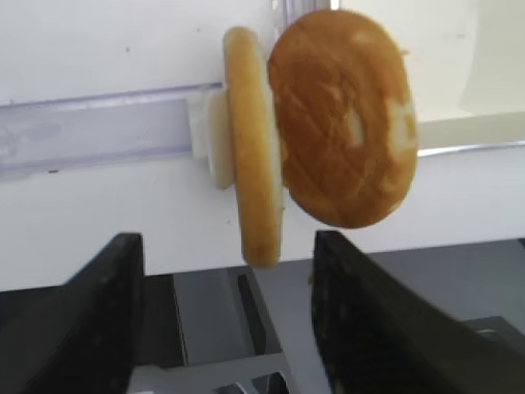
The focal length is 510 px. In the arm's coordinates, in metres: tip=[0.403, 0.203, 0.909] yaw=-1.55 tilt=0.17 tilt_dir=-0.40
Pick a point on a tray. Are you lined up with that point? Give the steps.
Tray: pixel (472, 51)
Going straight down, the gripper lands at: (212, 178)
Error right in the image: about 0.133 m
Error up in the image: about 0.045 m
Image right, in the arm's axes = (cos(yaw), sin(yaw)) = (cos(-1.55), sin(-1.55)) = (0.021, -1.000)
Image up, in the arm's axes = (-sin(yaw), cos(yaw)) = (1.000, 0.021)
Move = error right * image right + error up * image up = 0.133 * (0.021, -1.000) + 0.045 * (1.000, 0.021) = (0.048, -0.132) m
Target = tip + move = (0.403, 0.203) + (0.048, -0.132) = (0.451, 0.071) m
Length of the move = sqrt(0.048^2 + (-0.132)^2) = 0.140 m
Lined up (within 0.02 m)? 0.140 >= 0.02, so no
